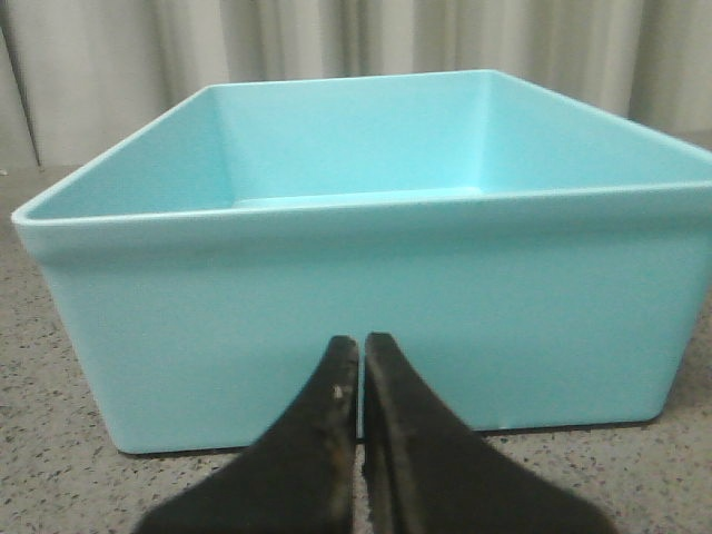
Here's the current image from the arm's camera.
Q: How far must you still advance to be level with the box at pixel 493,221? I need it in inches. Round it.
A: Looks like 3 in.
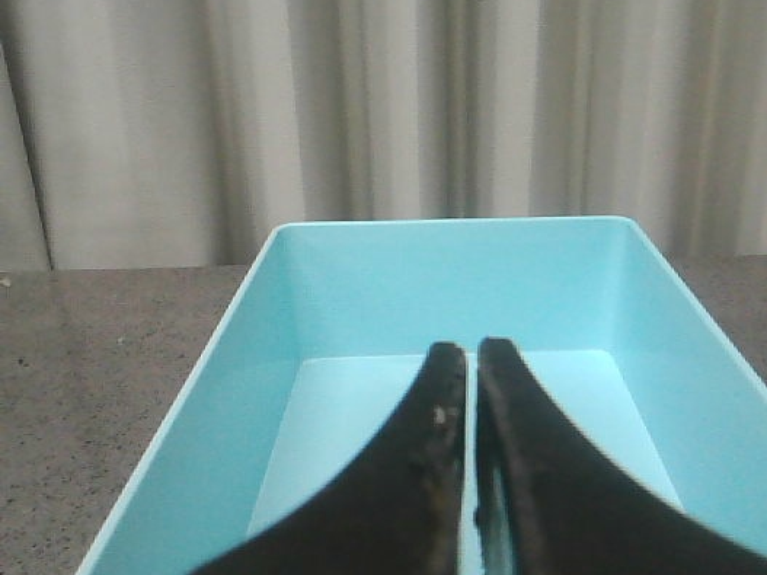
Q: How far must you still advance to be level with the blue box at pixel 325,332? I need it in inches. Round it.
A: Looks like 14 in.
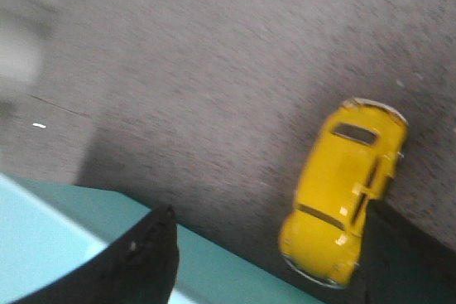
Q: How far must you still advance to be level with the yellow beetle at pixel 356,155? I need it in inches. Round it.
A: Looks like 4 in.
